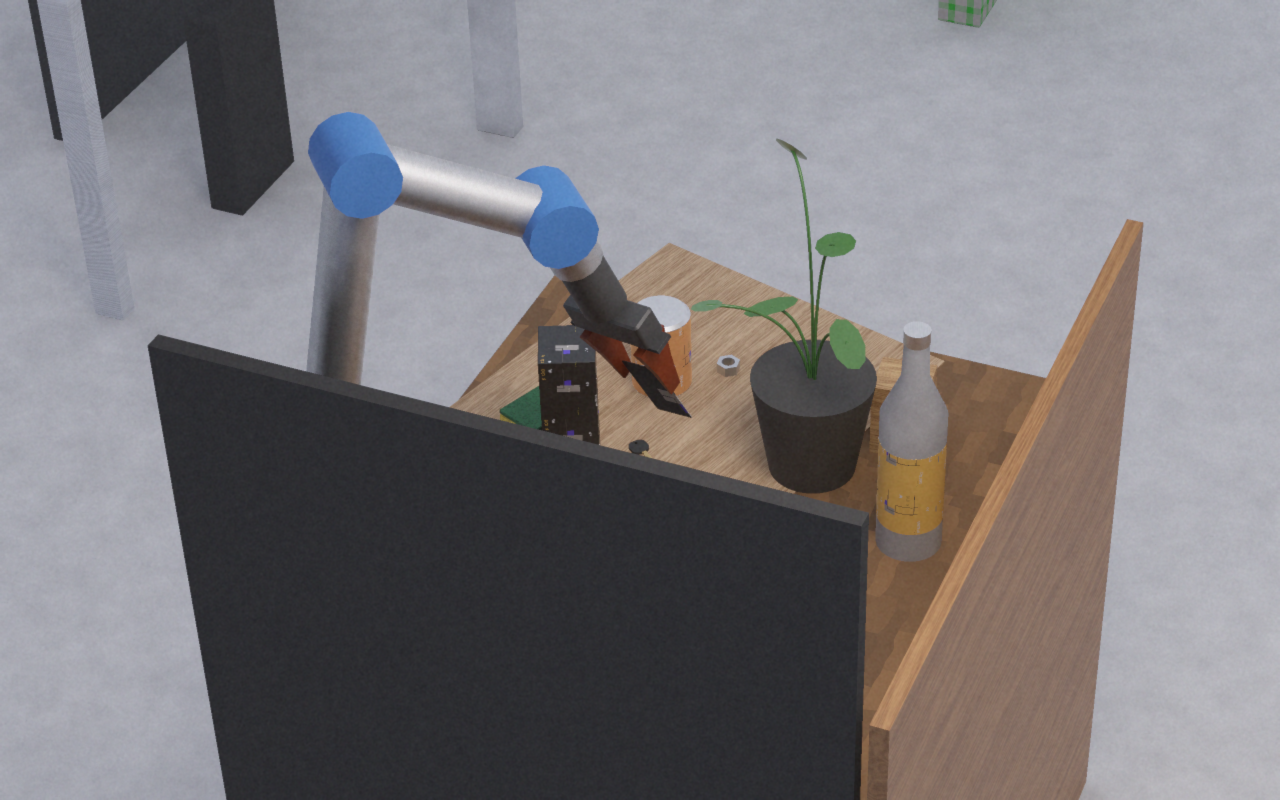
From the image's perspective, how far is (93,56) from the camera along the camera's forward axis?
16.812ft

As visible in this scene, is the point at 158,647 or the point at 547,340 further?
the point at 158,647

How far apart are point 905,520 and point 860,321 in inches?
61.92

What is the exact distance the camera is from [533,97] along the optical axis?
5.229m

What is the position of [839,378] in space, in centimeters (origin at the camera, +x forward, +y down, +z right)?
(317.7, -2.5, 23.1)

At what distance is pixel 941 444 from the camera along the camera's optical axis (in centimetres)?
303.7

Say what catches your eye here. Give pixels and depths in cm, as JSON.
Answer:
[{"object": "box", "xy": [568, 383], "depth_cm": 313.6}, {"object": "key", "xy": [639, 447], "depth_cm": 329.2}]

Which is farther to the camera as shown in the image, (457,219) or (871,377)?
(871,377)

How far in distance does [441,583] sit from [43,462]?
6.119 feet

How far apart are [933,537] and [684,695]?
0.562m

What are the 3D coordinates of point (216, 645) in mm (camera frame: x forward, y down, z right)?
(2902, 260, -448)

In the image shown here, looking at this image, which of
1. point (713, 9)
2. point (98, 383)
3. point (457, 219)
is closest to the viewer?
point (457, 219)

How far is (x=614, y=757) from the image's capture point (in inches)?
108.19

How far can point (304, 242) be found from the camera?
4868mm

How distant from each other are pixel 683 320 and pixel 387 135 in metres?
1.940

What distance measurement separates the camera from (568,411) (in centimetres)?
316.1

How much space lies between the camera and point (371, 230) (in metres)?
2.689

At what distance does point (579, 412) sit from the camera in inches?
124.48
